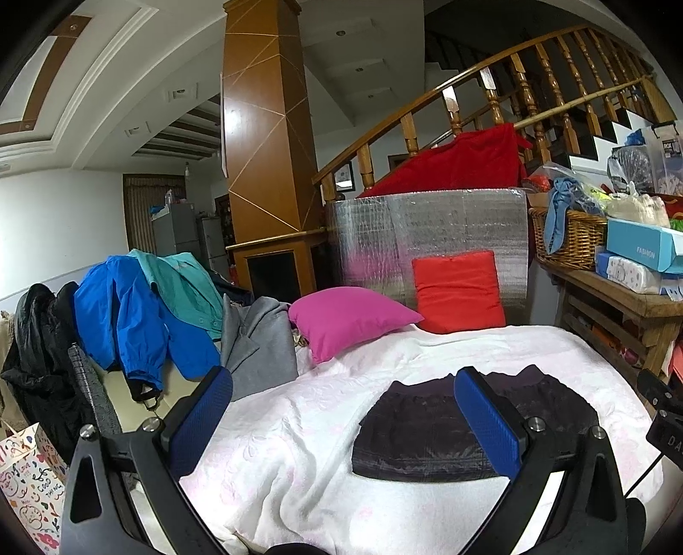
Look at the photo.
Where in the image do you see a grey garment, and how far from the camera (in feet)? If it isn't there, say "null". <261, 346>, 2.9 ft
